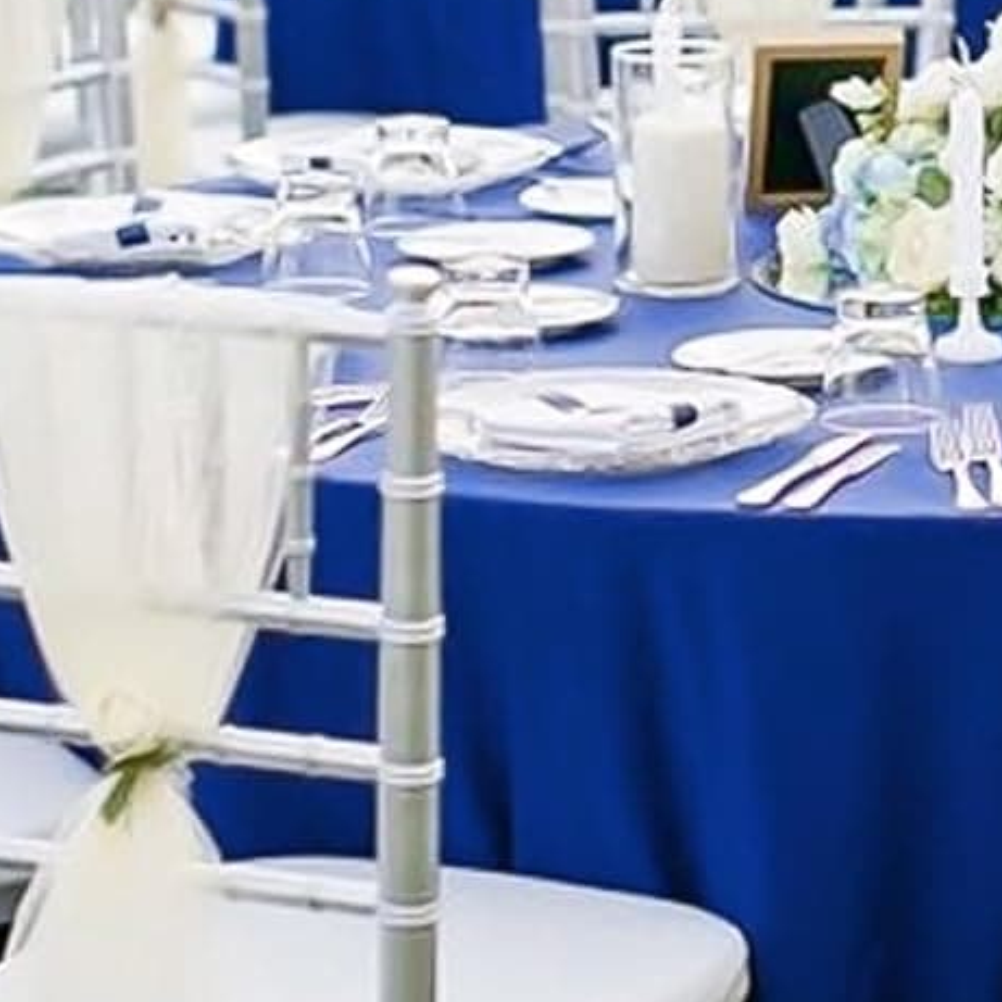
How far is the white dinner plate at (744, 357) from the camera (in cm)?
357.8
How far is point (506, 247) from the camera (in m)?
3.973
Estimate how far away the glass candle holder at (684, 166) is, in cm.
386.9
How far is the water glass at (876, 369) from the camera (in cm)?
354.1
